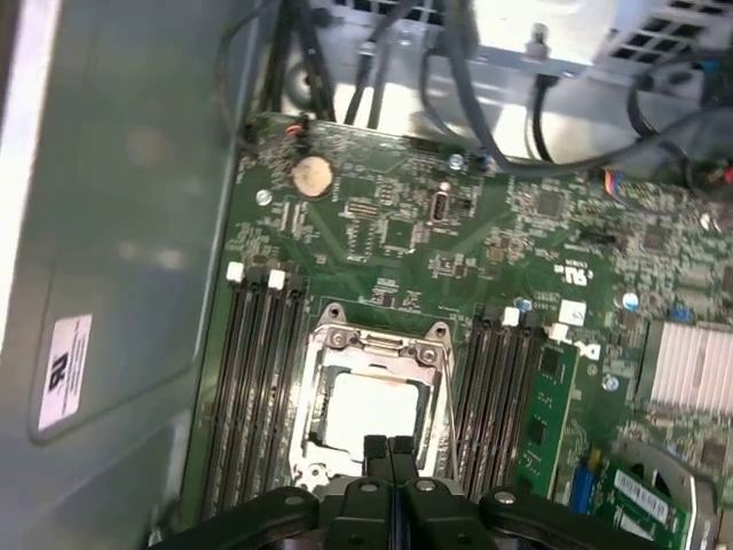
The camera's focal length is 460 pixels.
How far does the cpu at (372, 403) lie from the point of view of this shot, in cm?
about 22.8 centimeters
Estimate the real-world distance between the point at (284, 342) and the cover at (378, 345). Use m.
about 0.049 meters
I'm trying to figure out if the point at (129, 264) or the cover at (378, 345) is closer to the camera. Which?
the point at (129, 264)
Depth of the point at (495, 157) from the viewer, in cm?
about 21.0 centimeters
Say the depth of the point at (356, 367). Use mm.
about 230 millimeters
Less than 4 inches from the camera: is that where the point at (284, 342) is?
no
